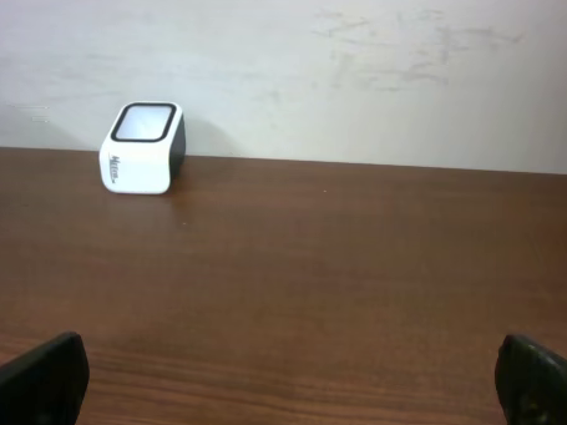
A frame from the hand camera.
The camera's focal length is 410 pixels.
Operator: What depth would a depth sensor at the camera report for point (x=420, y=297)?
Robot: 36.7 cm
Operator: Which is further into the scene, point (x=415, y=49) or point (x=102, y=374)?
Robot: Point (x=415, y=49)
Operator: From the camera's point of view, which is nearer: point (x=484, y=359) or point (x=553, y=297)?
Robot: Point (x=484, y=359)
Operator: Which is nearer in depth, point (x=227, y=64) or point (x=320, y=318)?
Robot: Point (x=320, y=318)
